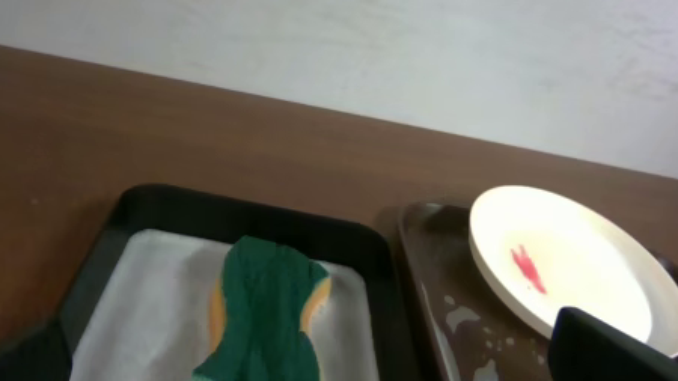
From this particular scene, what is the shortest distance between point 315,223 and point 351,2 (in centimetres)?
31.8

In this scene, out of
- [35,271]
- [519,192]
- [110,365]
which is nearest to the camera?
[110,365]

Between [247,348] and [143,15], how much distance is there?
437 mm

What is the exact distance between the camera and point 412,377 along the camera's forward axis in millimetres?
304

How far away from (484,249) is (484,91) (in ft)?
1.012

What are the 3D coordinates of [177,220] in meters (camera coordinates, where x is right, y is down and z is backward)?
(-0.117, 0.022, -0.349)

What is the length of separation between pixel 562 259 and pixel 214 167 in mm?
333

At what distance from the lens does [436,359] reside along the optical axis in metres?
0.328

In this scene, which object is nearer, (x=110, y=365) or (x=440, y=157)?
(x=110, y=365)

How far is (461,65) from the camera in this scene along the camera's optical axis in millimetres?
629

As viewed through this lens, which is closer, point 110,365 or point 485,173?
point 110,365

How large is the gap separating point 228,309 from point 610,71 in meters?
0.618

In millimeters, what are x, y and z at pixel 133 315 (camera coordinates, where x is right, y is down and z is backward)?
(-121, 73, -284)

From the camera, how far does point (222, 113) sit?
0.543 meters

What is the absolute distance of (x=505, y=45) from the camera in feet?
2.043

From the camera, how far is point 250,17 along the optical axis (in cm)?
56.0

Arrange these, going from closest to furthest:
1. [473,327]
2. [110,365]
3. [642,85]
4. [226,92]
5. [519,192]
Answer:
1. [110,365]
2. [473,327]
3. [519,192]
4. [226,92]
5. [642,85]

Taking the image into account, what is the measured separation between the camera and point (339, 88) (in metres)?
0.623

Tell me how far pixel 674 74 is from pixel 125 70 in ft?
2.369

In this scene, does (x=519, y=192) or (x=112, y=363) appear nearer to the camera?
(x=112, y=363)

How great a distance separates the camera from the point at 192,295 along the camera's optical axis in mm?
311

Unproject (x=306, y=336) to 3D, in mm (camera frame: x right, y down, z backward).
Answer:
(-19, 83, -283)

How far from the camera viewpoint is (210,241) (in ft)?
1.171
